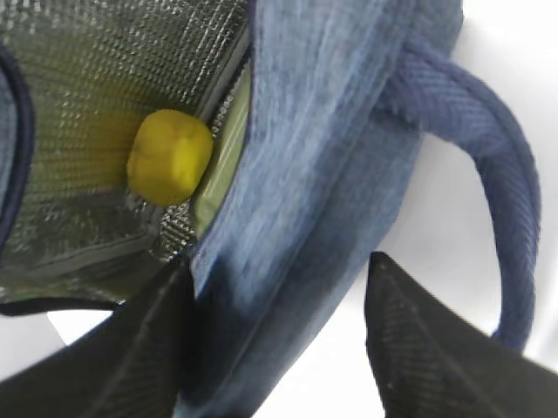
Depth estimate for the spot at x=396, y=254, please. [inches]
That's 9.4 inches.
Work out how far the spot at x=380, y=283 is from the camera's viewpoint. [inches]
About 4.0 inches from the camera.
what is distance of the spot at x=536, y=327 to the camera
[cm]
About 18.1 centimetres from the camera.
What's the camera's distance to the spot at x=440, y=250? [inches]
Looks like 8.6 inches.
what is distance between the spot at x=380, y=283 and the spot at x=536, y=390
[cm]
approx 4.3 centimetres
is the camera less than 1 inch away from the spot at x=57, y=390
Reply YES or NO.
NO
